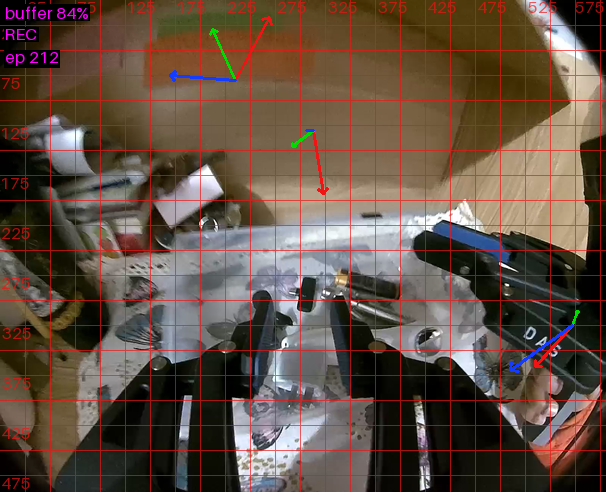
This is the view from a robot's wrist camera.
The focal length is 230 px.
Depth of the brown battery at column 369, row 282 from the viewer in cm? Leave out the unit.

25.1

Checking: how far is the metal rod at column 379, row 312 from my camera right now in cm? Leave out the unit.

21.8

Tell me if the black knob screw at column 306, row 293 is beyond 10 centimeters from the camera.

Yes.

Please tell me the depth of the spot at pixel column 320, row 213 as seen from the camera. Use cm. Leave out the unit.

38.1

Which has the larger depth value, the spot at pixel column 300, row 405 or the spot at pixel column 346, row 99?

spot at pixel column 346, row 99

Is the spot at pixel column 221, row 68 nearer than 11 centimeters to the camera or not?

No.

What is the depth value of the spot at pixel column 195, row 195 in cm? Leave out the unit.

21.7

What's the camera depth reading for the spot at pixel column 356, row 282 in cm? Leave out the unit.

25.0

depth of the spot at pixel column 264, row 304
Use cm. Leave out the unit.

10.9

